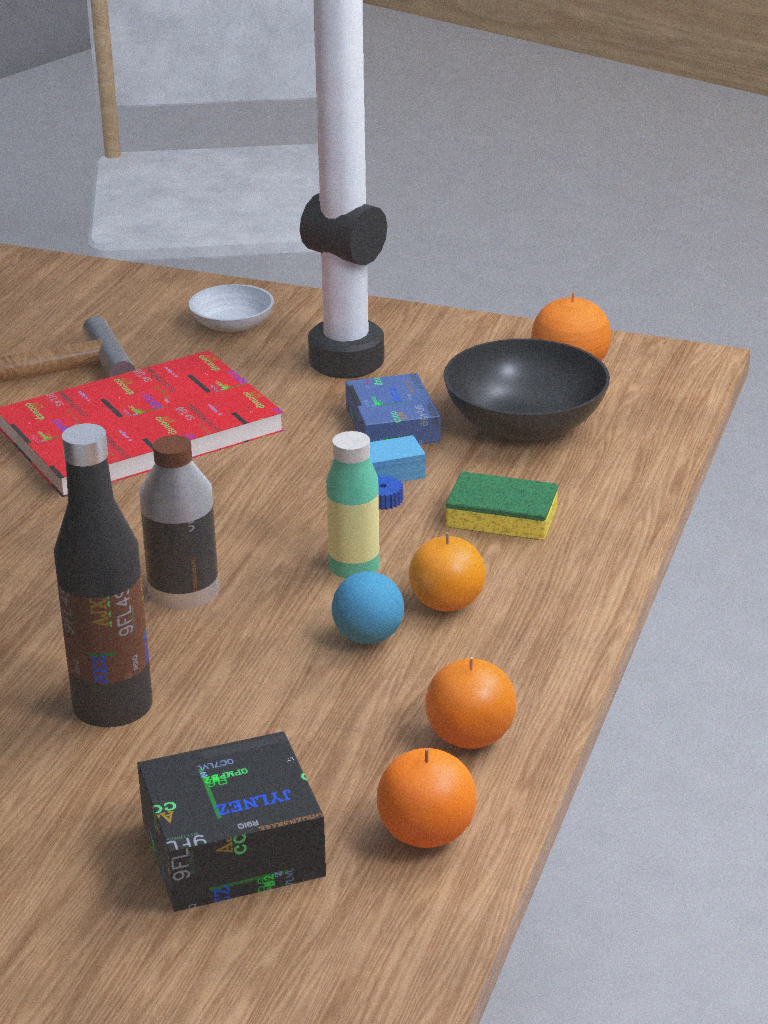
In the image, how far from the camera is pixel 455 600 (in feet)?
4.87

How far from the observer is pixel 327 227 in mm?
1790

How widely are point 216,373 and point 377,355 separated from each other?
161 mm

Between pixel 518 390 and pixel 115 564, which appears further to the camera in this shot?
pixel 518 390

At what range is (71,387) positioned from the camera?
72.89 inches

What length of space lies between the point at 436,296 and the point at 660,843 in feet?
5.53

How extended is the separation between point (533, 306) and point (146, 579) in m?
2.34

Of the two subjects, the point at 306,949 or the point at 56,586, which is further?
the point at 56,586

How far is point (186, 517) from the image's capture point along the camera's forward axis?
4.842 feet

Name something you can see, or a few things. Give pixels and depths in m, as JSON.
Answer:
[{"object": "sponge", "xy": [501, 505], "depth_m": 1.602}, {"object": "hammer", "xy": [71, 355], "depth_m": 1.867}]

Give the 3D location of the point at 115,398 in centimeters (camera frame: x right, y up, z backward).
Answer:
(-25.5, 10.8, -178.8)

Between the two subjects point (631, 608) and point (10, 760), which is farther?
point (631, 608)

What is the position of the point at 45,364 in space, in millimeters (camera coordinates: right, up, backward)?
(-335, 146, -1859)

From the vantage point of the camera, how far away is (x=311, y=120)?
15.570 feet

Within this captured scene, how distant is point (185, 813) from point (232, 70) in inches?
86.74

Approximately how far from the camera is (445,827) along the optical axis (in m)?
1.24

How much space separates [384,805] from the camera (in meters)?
1.25

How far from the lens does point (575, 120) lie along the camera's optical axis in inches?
186.02
